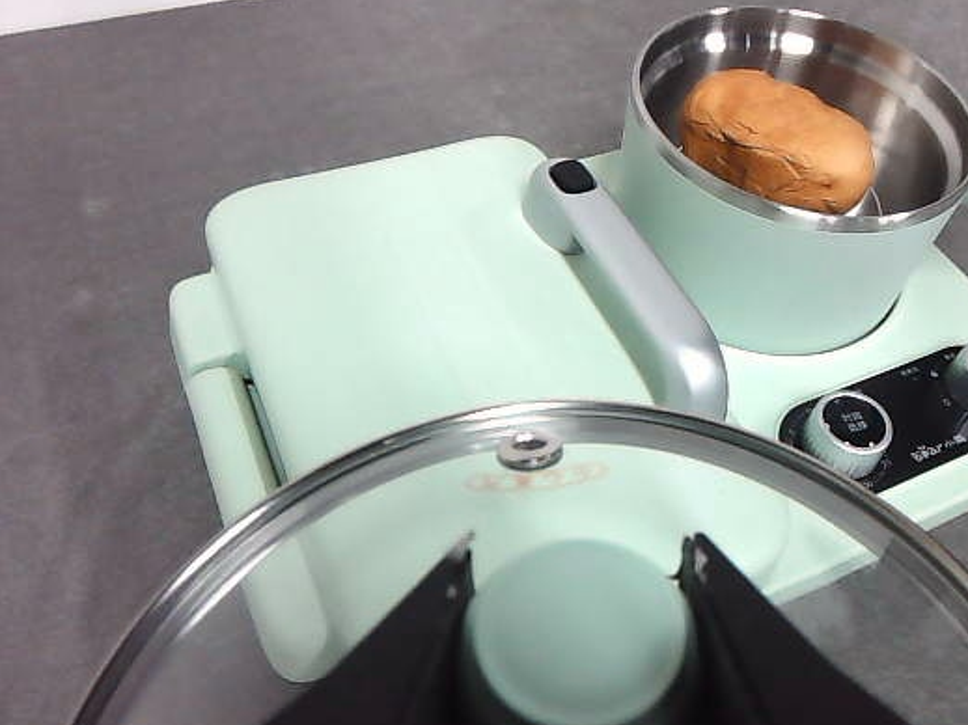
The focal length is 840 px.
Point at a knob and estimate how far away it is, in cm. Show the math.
Position in the image: (849, 429)
Edges: (813, 409), (882, 452)
Apparent size = sqrt((882 - 813)^2 + (452 - 409)^2) = 81 px
Physical size ≈ 3.2 cm
Depth = focal length * physical size / apparent size = 840 * 3.2 / 81 = 33.2 cm
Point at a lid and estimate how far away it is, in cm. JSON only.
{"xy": [280, 597], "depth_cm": 16.8}
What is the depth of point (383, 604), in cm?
17.7
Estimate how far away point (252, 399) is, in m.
0.340
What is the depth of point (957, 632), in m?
0.159
